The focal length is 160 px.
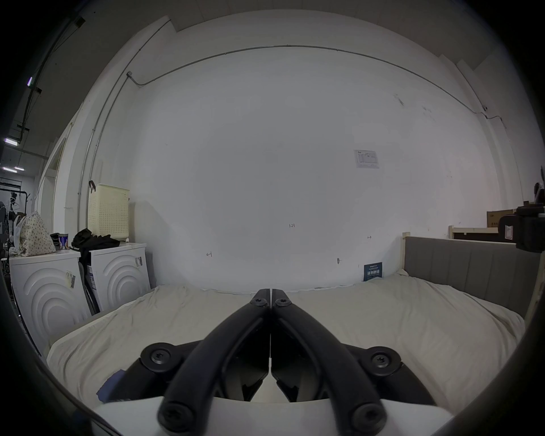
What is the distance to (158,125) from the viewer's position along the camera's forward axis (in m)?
1.250

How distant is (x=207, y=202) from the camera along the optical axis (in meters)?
1.190

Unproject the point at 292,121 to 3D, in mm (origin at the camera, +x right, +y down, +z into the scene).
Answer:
(163, -806, 1179)

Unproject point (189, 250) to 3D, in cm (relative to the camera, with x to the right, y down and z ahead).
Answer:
(-67.6, 25.9, 118.6)

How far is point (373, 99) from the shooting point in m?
1.153

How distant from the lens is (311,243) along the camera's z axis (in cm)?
113.8

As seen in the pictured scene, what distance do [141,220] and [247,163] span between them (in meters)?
1.162

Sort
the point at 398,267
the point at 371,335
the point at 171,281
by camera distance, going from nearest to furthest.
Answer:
the point at 371,335, the point at 398,267, the point at 171,281

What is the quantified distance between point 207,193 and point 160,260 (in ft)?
2.511

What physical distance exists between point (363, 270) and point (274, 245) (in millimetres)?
737

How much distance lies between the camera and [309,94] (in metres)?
1.183

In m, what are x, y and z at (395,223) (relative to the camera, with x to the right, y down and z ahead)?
(1.028, 0.039, 1.105)

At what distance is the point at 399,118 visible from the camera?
1.130 metres

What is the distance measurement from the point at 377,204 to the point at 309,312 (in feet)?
3.189

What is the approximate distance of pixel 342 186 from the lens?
45.01 inches

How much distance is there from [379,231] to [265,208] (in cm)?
92.7

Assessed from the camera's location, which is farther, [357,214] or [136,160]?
[136,160]

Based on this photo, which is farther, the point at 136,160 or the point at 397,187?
the point at 136,160

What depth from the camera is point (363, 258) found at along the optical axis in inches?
43.69

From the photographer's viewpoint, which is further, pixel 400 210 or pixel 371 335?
pixel 400 210

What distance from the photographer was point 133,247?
0.951m

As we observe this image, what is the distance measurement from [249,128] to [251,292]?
130.5 centimetres

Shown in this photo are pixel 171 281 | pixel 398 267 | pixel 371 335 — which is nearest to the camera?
pixel 371 335
